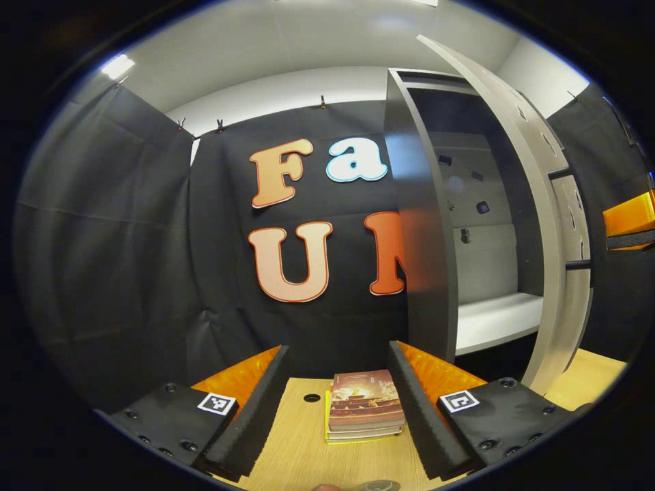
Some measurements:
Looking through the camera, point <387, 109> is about 18.1in away.
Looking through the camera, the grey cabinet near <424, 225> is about 14.6in away.
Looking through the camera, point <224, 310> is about 29.6in away.
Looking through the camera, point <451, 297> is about 10.4in away.
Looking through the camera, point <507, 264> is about 18.6in away.
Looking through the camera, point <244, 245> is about 31.2in away.
